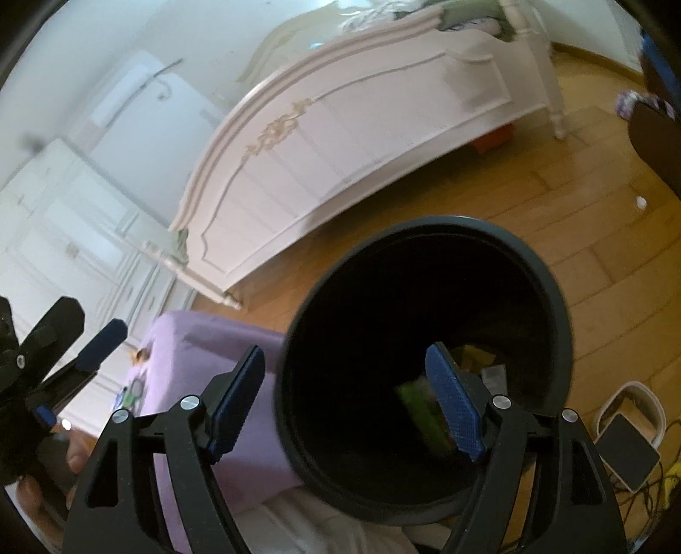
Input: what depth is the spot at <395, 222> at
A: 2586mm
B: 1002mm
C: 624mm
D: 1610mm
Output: B
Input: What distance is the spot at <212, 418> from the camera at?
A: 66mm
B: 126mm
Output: A
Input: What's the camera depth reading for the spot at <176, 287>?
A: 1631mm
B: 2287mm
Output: B
